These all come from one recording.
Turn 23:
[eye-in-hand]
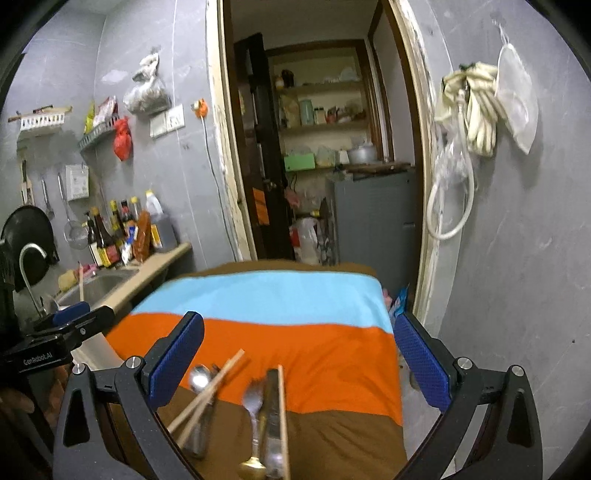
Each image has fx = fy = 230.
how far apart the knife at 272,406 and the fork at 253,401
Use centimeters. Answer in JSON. {"value_cm": 2.4}
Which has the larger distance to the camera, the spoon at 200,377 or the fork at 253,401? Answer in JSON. {"value": "spoon"}
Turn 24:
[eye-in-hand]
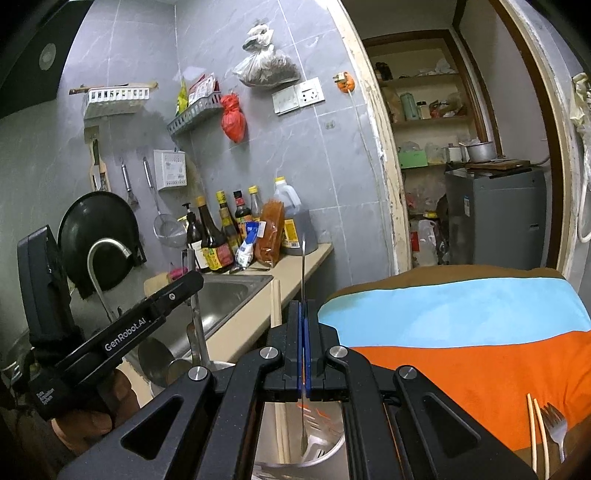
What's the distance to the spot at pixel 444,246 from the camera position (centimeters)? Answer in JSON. {"value_cm": 140.4}
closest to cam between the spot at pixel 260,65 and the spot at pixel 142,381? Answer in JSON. {"value": "spot at pixel 142,381"}
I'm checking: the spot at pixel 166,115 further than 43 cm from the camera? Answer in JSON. {"value": true}
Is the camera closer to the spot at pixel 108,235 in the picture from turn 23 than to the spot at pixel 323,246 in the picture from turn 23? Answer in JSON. {"value": true}
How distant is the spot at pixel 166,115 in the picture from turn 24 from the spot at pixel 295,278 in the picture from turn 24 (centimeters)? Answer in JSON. {"value_cm": 86.9}
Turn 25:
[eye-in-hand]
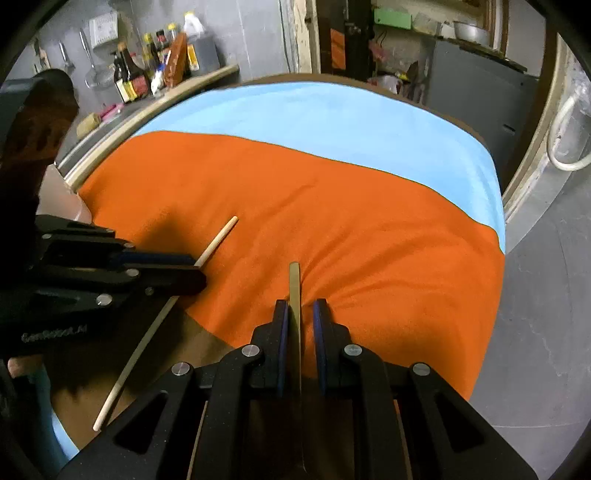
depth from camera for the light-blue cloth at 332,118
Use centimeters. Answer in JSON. {"value_cm": 20.5}
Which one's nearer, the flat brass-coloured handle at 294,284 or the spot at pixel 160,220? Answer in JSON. {"value": "flat brass-coloured handle at 294,284"}
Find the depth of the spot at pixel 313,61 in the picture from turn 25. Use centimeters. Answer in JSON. {"value_cm": 47.4}
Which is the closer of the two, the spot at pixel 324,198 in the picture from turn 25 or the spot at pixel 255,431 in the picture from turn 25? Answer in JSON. {"value": "spot at pixel 255,431 in the picture from turn 25"}
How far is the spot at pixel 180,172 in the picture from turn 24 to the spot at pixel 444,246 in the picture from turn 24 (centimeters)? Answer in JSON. {"value_cm": 167.6}
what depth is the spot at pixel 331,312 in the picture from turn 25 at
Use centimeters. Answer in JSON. {"value_cm": 11.6}
